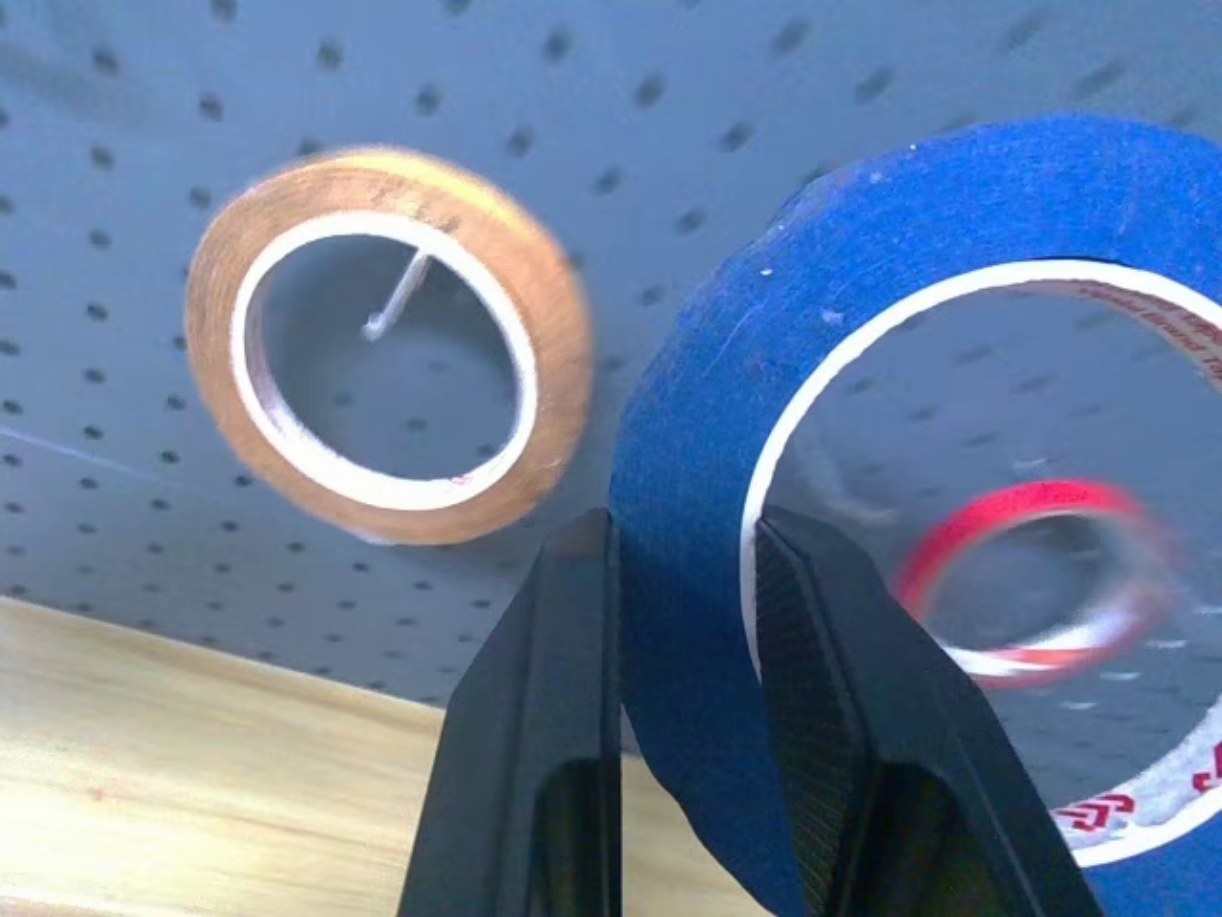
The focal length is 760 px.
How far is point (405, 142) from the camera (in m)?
0.190
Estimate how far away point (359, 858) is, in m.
0.289
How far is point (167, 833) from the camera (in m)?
0.267
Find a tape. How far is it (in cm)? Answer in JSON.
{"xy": [401, 195], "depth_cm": 17.1}
